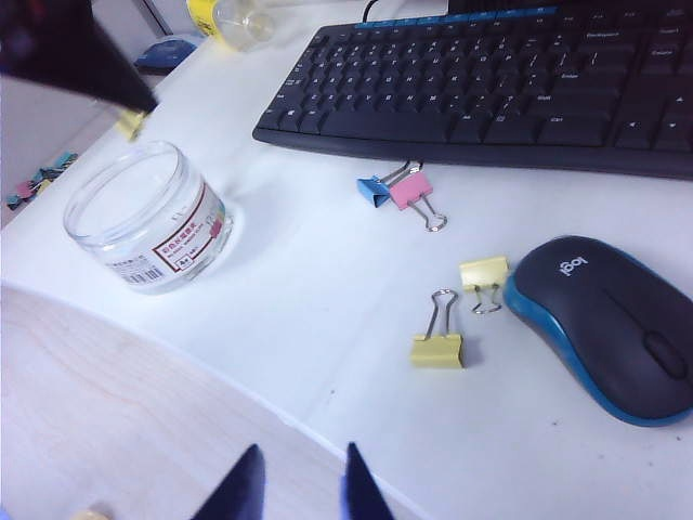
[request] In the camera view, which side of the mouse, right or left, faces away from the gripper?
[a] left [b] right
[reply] b
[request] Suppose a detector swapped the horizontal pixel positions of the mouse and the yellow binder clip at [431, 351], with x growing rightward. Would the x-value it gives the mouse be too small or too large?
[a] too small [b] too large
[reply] a
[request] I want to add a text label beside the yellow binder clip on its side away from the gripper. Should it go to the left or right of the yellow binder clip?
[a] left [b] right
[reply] b
